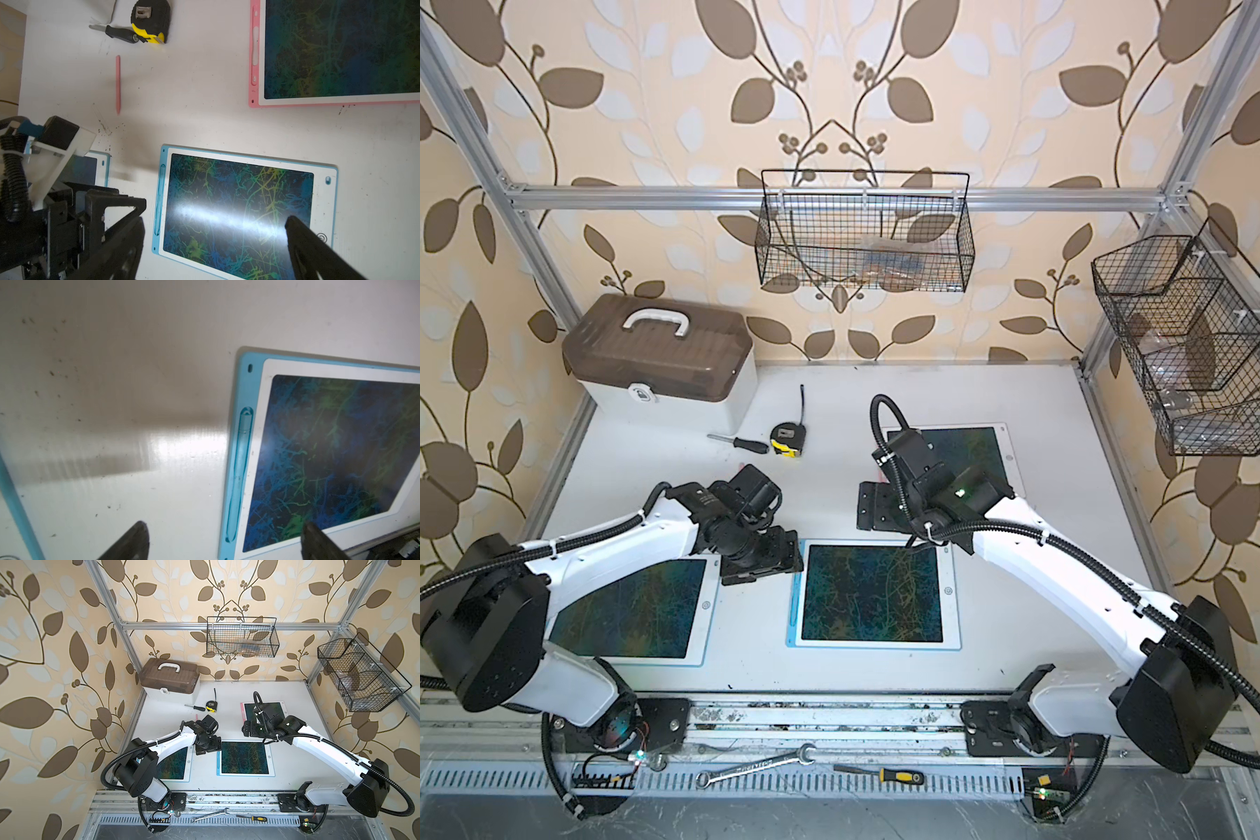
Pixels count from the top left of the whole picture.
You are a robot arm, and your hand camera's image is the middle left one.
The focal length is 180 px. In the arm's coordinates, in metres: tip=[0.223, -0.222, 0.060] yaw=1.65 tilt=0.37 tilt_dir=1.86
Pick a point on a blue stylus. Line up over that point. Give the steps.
Blue stylus: at (240, 469)
Where the gripper would land: (203, 475)
Gap right in the image: about 0.027 m
Gap up in the image: about 0.002 m
Image right, in the arm's axes = (cos(yaw), sin(yaw)) = (cos(1.65), sin(1.65)) = (-0.079, 0.997)
Image up, in the arm's axes = (-sin(yaw), cos(yaw)) = (-0.997, -0.079)
Move = gap right * image right + gap up * image up = 0.027 * (-0.079, 0.997) + 0.002 * (-0.997, -0.079) = (-0.004, 0.027) m
Target = tip + move = (0.223, -0.222) + (-0.004, 0.027) = (0.219, -0.195) m
Length of the move = sqrt((-0.004)^2 + 0.027^2) = 0.027 m
Lined up before moving (within 0.02 m)? 0.027 >= 0.02, so no
